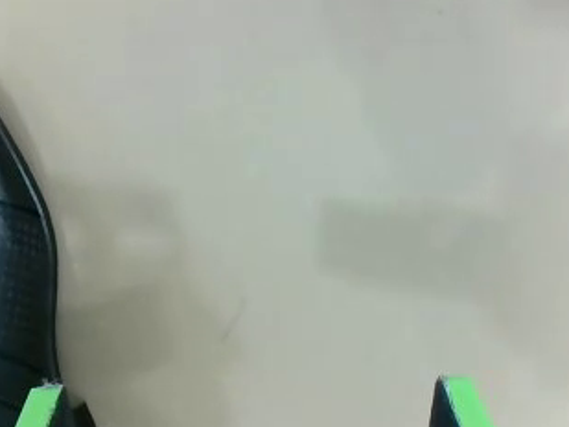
Input: Need to know the nearer one: the spot at pixel [332, 13] or the spot at pixel [48, 286].
Output: The spot at pixel [332, 13].
Input: Need to know the nearer one: the spot at pixel [139, 144] or the spot at pixel [505, 34].
Output: The spot at pixel [505, 34].
Input: Tell me how far into the scene the spot at pixel [334, 319] sits, measured from the camera.
Output: 30.9 cm.
Input: Distance of the spot at pixel [139, 61] from the lens?
Output: 31.3 cm.
Input: What distance separates the spot at pixel [118, 280] from the camera?
Output: 34.0 cm.
Input: Determine the distance from the spot at pixel [505, 34] to the spot at pixel [139, 144].
Output: 17.9 cm.
